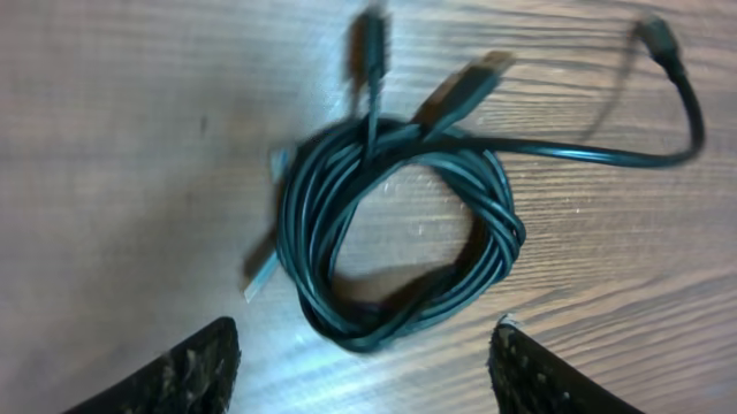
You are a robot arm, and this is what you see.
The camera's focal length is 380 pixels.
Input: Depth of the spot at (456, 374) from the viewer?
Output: About 0.213 m
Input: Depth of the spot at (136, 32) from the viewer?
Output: About 0.144 m
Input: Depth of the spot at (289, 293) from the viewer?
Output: About 0.180 m
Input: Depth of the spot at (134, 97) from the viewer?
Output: About 0.149 m
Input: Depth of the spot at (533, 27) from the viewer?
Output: About 0.179 m
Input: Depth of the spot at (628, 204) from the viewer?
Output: About 0.214 m
